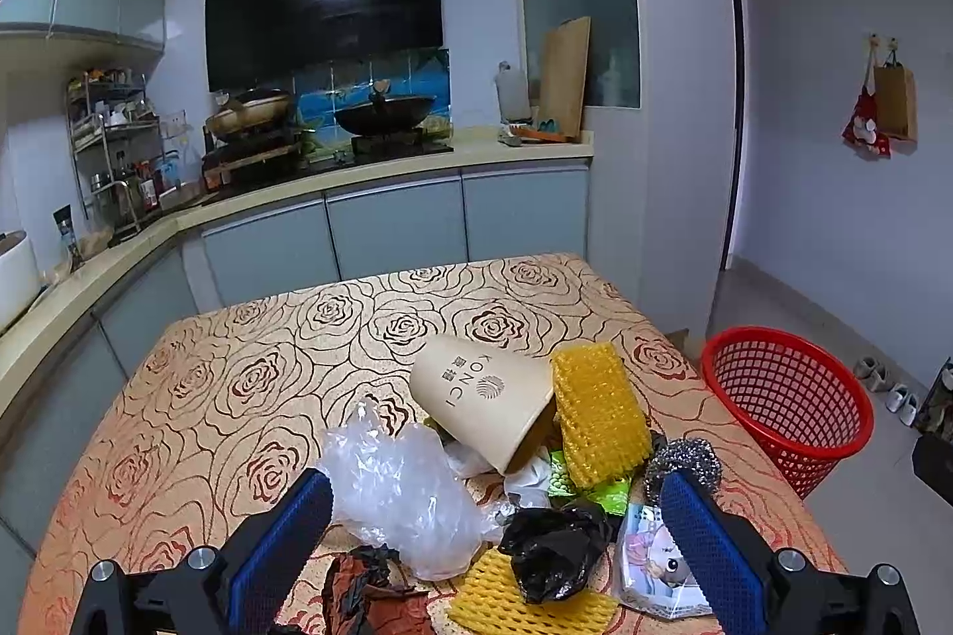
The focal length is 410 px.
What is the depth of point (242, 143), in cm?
87.4
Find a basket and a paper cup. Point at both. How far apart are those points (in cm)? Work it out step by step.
Basket: at (801, 403), depth ≈ 40.1 cm
Paper cup: at (485, 394), depth ≈ 23.0 cm
Offset across the image ≈ 38.9 cm
Depth offset = 40.1 − 23.0 = 17.1 cm
Distance = √(offset across the image² + depth offset²) = √(38.9² + 17.1²) = 42.5 cm
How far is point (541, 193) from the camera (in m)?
1.091
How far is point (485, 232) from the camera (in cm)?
111.0
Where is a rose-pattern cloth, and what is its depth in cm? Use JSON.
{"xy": [230, 403], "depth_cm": 34.1}
